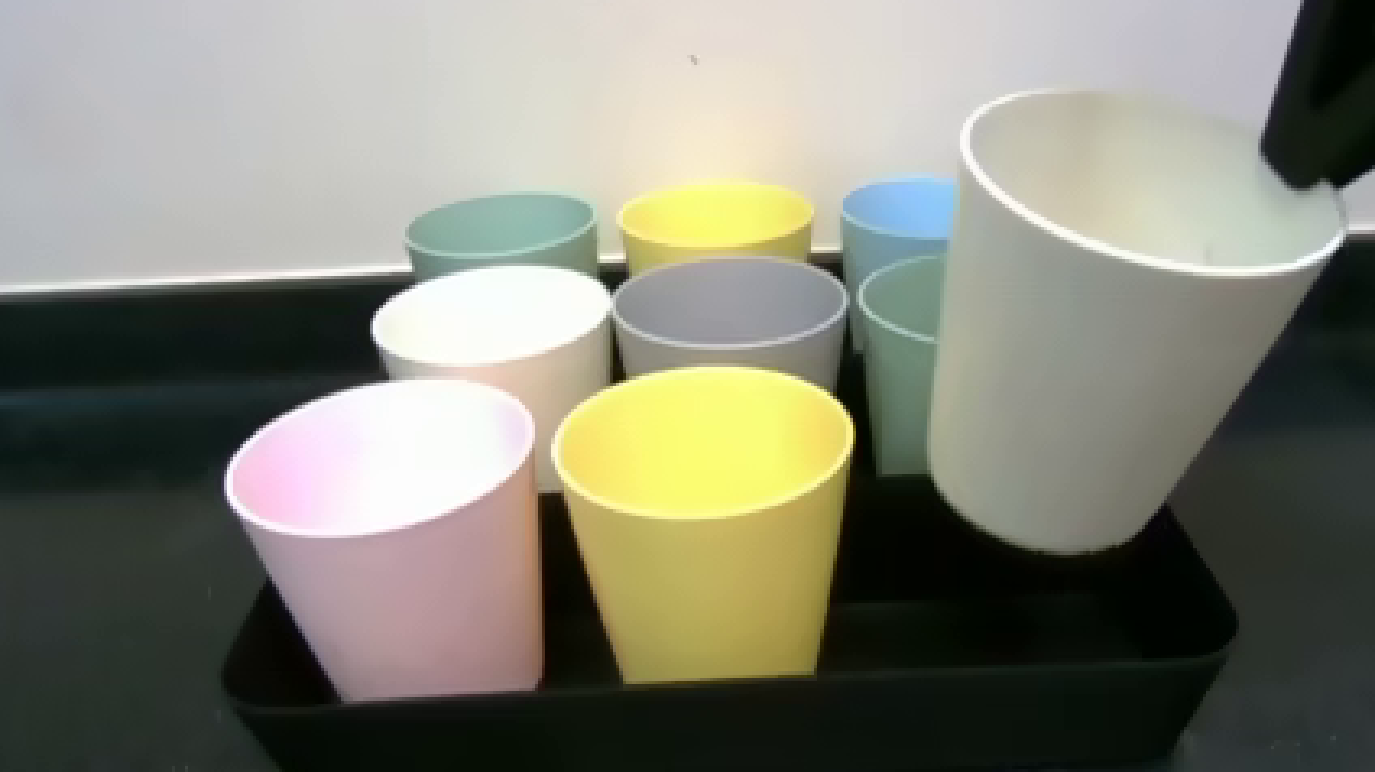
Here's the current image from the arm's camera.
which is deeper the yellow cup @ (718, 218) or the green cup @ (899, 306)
yellow cup
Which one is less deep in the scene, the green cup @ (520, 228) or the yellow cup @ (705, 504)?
yellow cup
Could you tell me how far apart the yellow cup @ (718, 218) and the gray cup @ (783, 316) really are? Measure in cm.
9.7
